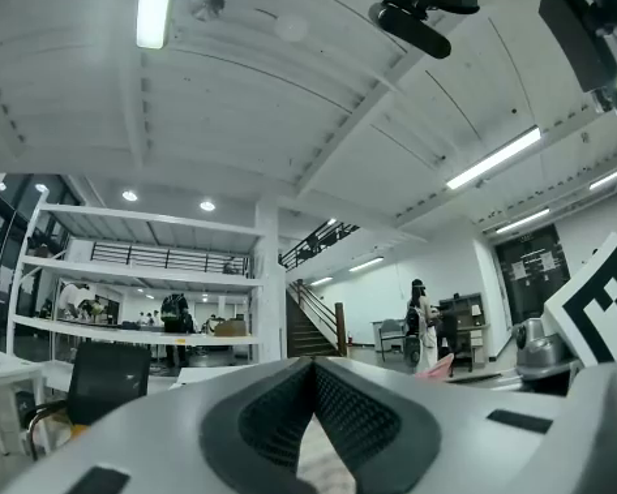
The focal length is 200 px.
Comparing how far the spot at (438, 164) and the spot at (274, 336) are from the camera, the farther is the spot at (438, 164).
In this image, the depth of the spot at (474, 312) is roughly 9 feet.
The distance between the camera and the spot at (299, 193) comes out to 8 feet.
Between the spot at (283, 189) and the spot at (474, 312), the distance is 13 feet.
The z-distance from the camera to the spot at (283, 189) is 8 feet.
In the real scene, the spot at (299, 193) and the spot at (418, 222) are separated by 8 feet, point to point.
